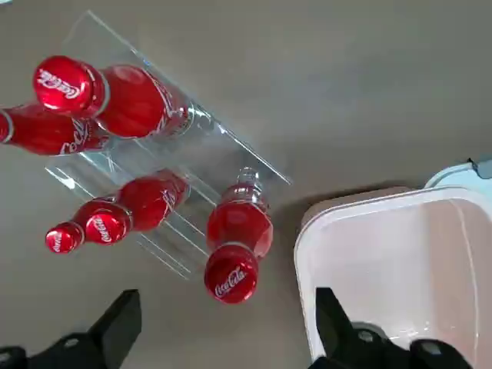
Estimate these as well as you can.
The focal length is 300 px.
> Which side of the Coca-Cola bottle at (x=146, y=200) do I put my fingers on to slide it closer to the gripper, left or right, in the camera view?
left
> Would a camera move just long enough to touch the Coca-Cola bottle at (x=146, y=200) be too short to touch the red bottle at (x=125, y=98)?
no
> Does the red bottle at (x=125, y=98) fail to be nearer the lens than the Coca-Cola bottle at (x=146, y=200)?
no
